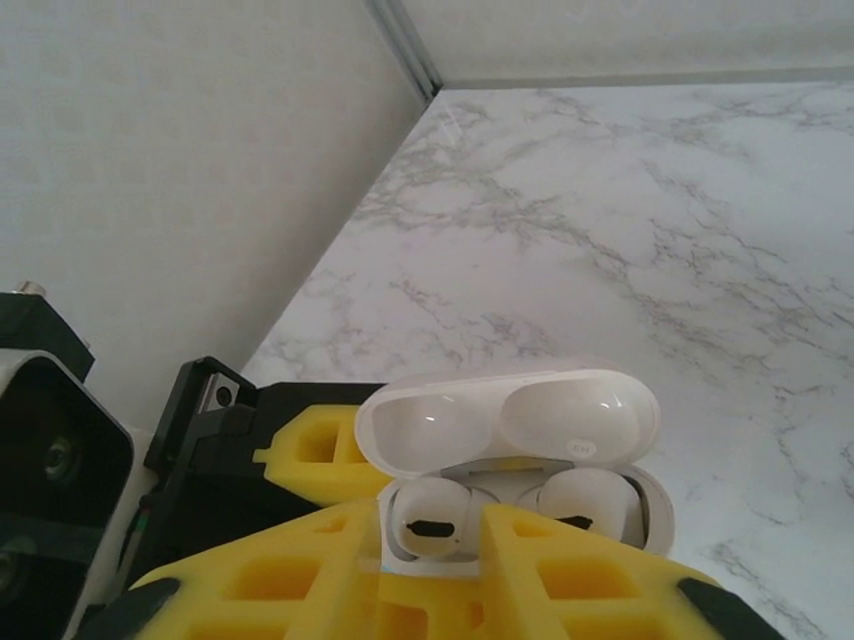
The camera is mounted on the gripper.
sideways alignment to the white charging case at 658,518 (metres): 0.041 right
